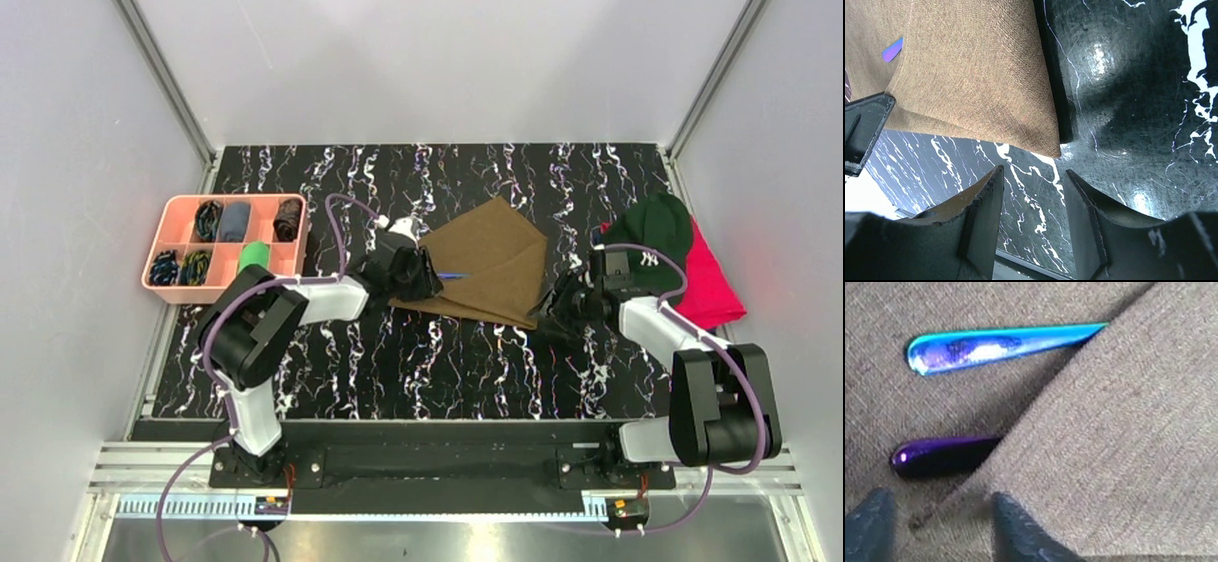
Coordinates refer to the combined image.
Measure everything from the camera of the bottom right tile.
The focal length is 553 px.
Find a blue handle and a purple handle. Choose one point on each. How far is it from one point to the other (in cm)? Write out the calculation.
Blue handle: pixel (993, 347), depth ≈ 16.8 cm
Purple handle: pixel (940, 457), depth ≈ 16.2 cm
Offset in the image plane ≈ 3.7 cm
Depth offset = 16.8 - 16.2 = 0.6 cm
Total distance = √(offset in the image plane² + depth offset²) = √(3.7² + 0.6²) = 3.7 cm
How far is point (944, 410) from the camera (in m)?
0.165
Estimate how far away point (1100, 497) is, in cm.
18.2
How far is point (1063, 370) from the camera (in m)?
0.176
